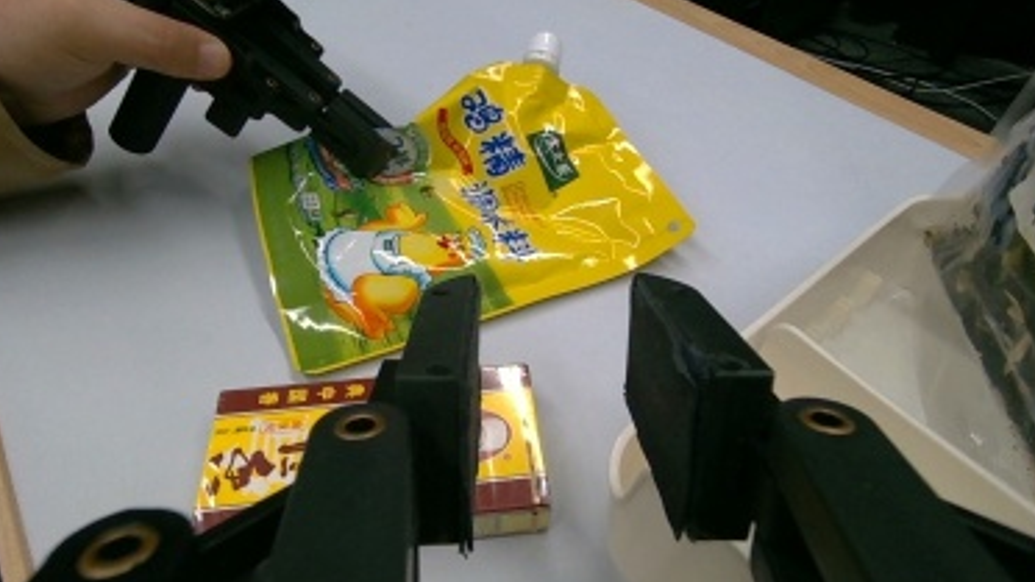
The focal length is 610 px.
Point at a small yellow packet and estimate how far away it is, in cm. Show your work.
Pixel: (518, 199)
Edges: (268, 265), (632, 145)
Apparent size = √((632 − 268)² + (265 − 145)²) = 383 px
Actual size ≈ 20.2 cm
Depth = focal length × actual size / apparent size = 610 × 20.2 / 383 = 32.2 cm
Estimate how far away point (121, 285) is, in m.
0.296
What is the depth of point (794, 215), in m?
0.337
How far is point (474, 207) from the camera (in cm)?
31.7
